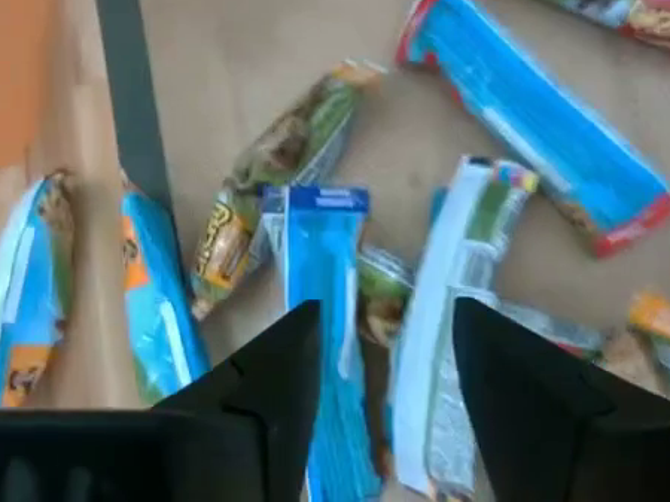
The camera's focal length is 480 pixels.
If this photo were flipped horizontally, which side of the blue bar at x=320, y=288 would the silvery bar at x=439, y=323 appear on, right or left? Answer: Left.
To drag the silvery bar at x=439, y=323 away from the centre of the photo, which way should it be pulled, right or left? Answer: Right.
